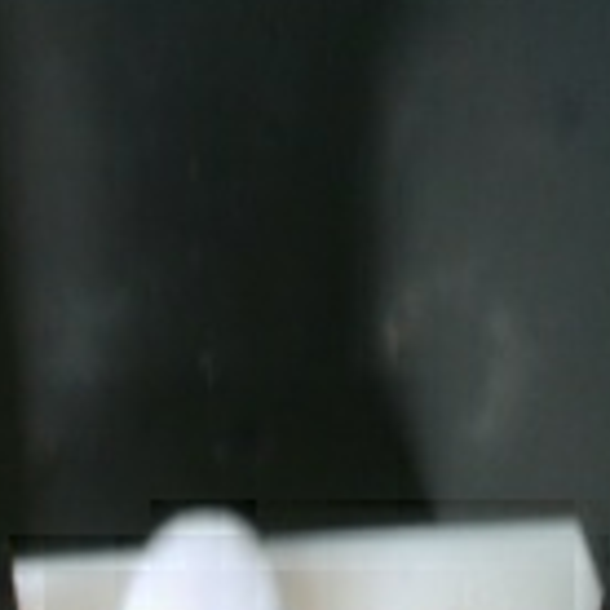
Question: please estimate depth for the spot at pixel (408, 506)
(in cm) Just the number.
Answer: 17.3

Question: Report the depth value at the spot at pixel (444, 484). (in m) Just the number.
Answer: 0.172

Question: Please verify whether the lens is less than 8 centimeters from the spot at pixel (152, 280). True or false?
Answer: false

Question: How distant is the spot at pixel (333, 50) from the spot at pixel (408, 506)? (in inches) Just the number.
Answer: 2.8

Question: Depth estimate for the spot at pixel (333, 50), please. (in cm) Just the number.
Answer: 13.3

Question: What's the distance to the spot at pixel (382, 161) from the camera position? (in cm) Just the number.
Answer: 14.2

